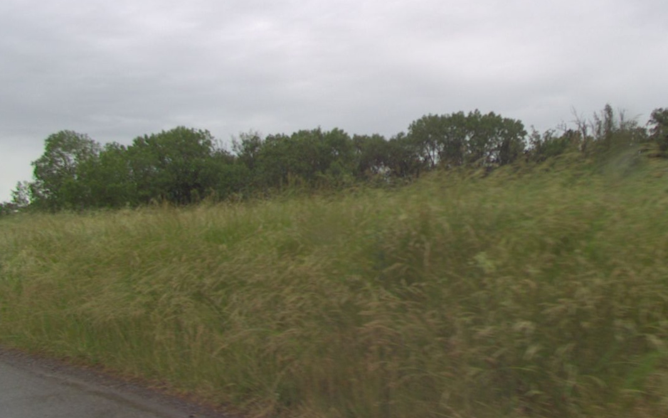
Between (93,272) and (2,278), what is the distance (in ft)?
7.73

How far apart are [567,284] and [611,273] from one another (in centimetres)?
57

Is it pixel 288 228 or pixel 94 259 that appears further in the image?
pixel 94 259

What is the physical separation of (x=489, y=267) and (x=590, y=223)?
940 mm

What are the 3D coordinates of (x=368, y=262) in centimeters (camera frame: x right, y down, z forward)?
(33, 48, 588)

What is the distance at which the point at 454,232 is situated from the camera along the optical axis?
5.45m

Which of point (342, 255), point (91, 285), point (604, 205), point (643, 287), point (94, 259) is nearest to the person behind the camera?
point (643, 287)

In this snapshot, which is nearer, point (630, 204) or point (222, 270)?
point (630, 204)

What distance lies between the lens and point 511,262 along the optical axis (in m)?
4.62

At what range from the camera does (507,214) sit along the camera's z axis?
18.3 ft

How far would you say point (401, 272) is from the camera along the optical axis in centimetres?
549

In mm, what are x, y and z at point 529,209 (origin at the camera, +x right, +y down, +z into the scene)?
(1599, 6, 4994)

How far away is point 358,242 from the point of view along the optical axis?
6.02m

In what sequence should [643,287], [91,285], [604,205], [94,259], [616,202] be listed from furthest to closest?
[94,259] > [91,285] > [604,205] > [616,202] > [643,287]

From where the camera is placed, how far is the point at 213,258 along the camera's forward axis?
757cm

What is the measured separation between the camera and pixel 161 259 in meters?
7.72

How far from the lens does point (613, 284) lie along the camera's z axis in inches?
169

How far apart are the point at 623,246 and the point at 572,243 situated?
0.36 m

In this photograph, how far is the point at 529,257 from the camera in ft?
16.2

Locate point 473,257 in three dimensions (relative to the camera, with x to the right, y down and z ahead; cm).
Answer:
(121, 41, 531)

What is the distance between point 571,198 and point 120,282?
5034 millimetres

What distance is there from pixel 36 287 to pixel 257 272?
9.39ft
